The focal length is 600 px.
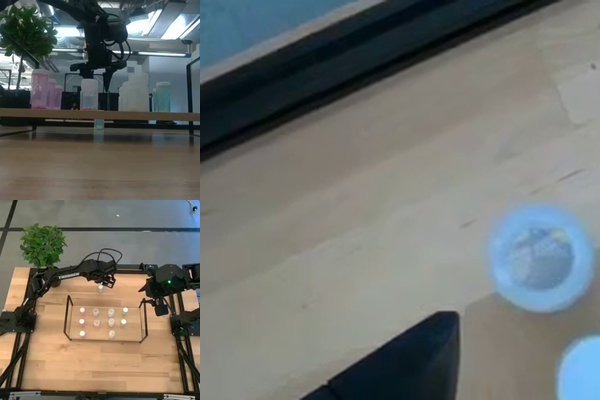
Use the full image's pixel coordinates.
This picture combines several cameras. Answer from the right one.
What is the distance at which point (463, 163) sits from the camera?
24.3 centimetres

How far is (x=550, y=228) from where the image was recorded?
17.0 cm

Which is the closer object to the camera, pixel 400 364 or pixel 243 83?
pixel 400 364

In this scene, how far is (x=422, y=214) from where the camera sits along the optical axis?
9.59 inches

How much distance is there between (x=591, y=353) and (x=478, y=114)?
0.116 m

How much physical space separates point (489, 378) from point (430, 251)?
5.5 cm

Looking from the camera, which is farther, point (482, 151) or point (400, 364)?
point (482, 151)

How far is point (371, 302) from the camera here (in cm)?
24.3

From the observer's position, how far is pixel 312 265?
0.828 feet

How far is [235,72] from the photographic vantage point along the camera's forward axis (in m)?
0.257

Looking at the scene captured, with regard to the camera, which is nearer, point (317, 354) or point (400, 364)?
point (400, 364)

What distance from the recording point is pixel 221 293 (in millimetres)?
260

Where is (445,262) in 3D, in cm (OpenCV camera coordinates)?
(1.8, 2.5, 23.8)

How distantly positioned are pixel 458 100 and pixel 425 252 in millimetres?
63

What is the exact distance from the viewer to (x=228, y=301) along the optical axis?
25.9 centimetres

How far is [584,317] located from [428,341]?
0.481 ft

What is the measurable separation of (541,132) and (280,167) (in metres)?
0.108

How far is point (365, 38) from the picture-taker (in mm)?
244

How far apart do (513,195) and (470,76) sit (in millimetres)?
52

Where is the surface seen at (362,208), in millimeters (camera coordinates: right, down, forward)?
(-14, 4, 251)

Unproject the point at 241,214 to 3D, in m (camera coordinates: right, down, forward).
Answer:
(-0.062, 0.006, 0.264)
